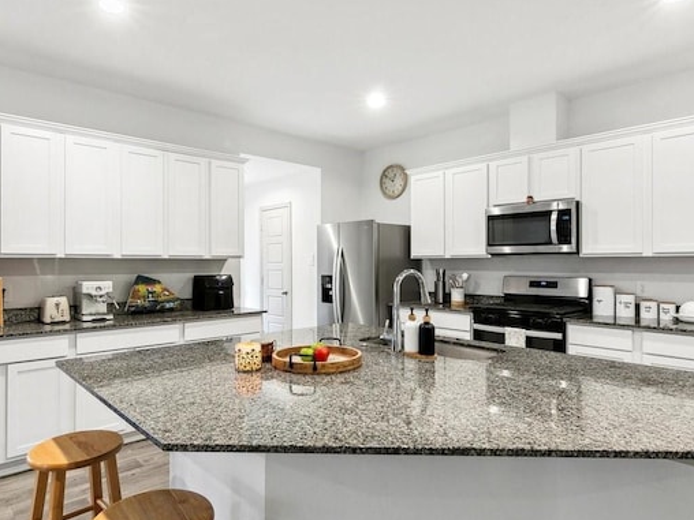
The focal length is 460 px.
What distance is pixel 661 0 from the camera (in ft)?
8.52

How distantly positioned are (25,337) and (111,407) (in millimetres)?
1929

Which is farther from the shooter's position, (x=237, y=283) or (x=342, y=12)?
(x=237, y=283)

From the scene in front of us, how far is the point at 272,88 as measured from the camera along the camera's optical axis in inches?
147

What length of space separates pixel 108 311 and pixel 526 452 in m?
3.45

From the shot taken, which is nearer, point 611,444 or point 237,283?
point 611,444

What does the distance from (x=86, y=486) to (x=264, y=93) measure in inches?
124

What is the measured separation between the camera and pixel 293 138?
513 cm

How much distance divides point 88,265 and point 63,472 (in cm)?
234

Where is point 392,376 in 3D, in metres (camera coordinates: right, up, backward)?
(0.17, -0.43, -1.68)

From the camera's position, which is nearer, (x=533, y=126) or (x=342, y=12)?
(x=342, y=12)

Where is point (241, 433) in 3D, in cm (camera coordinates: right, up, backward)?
(-26, -43, -112)

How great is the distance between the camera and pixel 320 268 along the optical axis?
5171 mm

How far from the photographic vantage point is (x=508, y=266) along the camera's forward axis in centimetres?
452

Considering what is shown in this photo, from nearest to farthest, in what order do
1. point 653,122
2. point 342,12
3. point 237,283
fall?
point 342,12 < point 653,122 < point 237,283

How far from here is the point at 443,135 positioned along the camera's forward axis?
200 inches

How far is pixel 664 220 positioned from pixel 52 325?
4.35m

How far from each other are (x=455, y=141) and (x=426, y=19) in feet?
7.73

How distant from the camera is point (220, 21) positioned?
269 cm

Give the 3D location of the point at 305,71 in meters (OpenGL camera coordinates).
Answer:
(-0.32, 1.43, -3.44)

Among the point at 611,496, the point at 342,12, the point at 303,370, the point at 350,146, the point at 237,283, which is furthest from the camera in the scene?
the point at 350,146

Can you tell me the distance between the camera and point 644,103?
3773 mm

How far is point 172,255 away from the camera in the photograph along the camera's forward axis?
12.4 feet
